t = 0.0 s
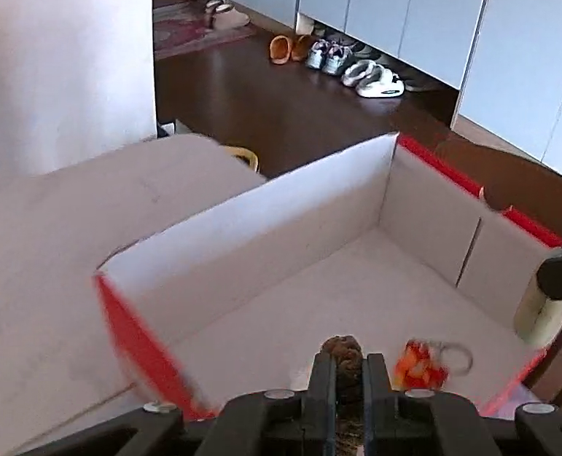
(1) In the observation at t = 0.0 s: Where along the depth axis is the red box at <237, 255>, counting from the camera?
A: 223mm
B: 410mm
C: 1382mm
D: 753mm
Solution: B
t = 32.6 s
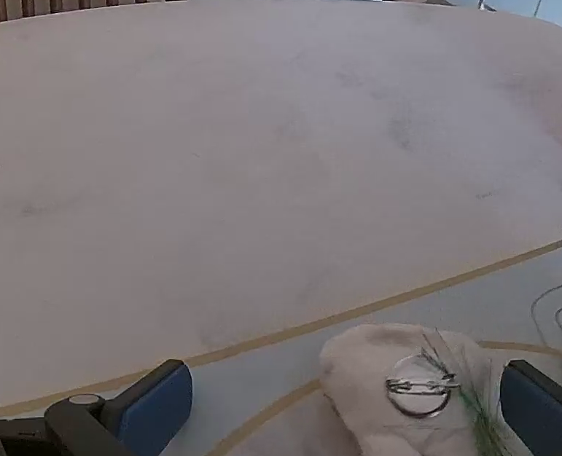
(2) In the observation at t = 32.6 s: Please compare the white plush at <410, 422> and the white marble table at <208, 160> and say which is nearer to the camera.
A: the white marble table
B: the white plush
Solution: B
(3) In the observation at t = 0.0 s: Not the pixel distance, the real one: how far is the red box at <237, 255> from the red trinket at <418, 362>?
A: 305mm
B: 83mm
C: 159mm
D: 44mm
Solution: C
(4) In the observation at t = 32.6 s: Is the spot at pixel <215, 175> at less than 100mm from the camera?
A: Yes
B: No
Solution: B
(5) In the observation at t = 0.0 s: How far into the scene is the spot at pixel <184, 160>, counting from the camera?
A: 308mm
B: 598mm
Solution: B
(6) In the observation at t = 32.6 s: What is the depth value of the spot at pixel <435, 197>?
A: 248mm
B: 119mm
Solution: A
